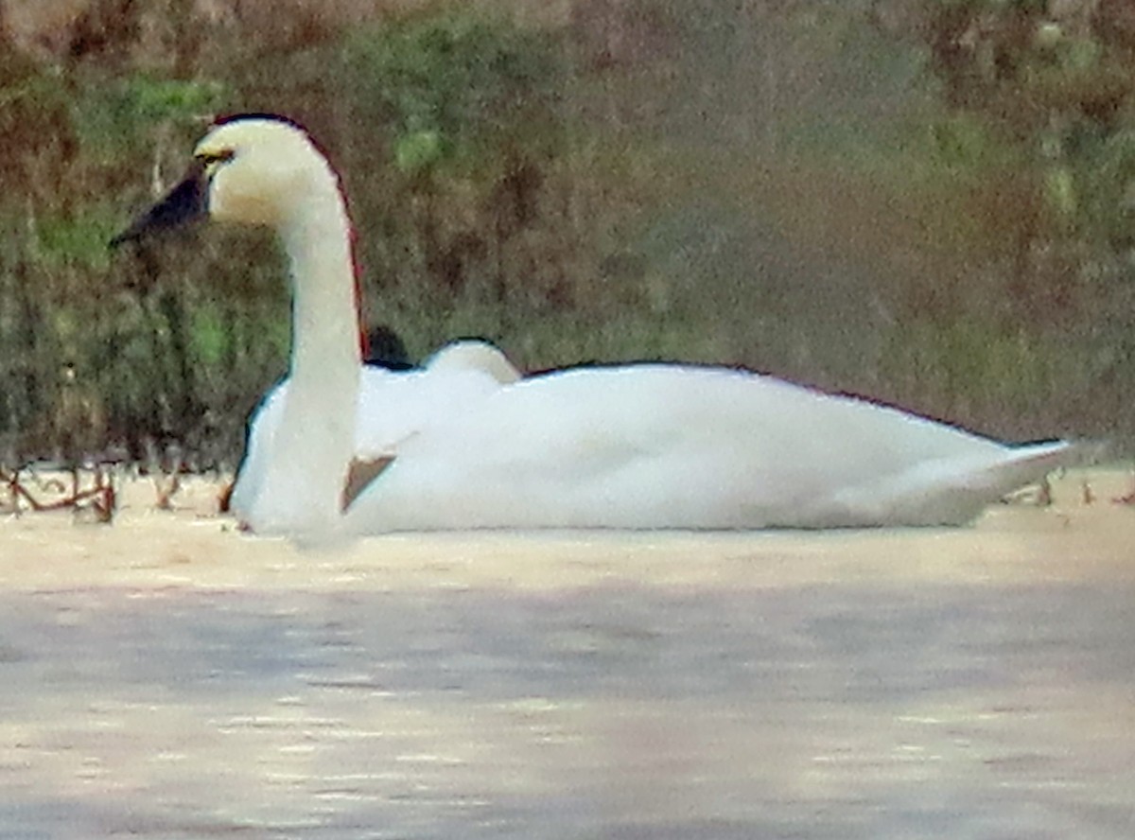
What distance separates the white swan @ column 566, row 414 from the camera in feet? Reply in plain English. Close to 11ft.
